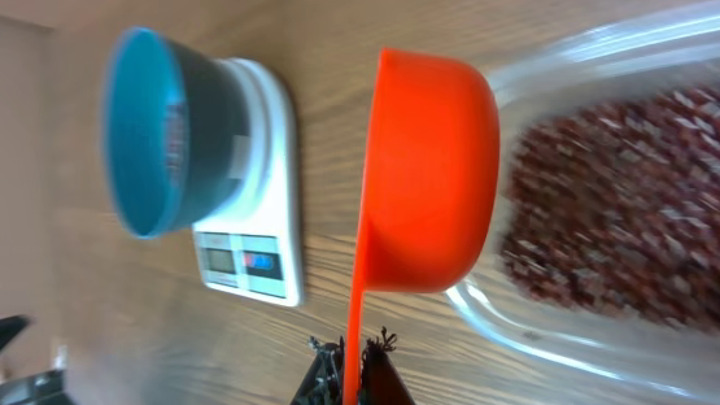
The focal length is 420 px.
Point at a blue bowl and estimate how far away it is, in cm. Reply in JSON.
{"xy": [168, 127], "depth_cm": 41.6}
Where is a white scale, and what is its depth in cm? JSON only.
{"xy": [245, 238], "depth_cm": 38.5}
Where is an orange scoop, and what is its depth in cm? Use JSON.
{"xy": [431, 170], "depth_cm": 9.8}
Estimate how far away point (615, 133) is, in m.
0.180
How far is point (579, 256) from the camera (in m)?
0.186
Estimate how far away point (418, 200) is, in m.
0.098
